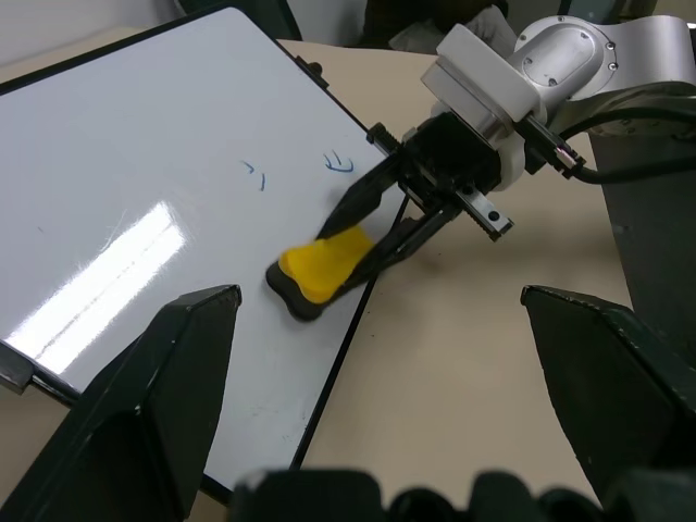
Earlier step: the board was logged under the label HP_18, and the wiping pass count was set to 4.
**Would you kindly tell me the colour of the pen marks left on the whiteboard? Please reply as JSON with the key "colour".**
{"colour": "blue"}

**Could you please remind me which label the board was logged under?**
The board was logged under the label HP_18.

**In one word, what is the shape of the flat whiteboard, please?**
Rectangular

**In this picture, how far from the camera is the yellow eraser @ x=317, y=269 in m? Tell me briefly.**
The depth is 0.257 m.

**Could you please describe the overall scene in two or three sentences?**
A robot arm with a black gripper is holding a yellow and black eraser against a white board that has a few small blue marks on it. The board has a dark edge and rests over a beige surface. The dark jaws of another gripper are visible in the foreground.

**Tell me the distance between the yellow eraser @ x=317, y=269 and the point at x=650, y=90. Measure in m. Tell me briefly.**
0.221 m

